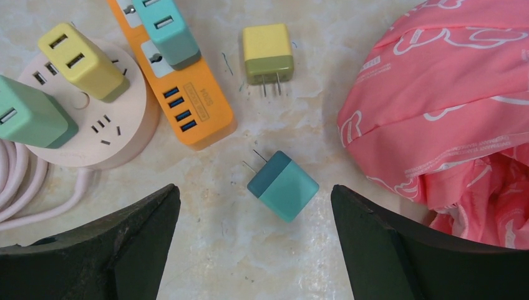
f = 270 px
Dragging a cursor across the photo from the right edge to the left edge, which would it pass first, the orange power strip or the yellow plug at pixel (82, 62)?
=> the orange power strip
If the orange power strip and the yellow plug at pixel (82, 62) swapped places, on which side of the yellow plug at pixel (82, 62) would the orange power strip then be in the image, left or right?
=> left
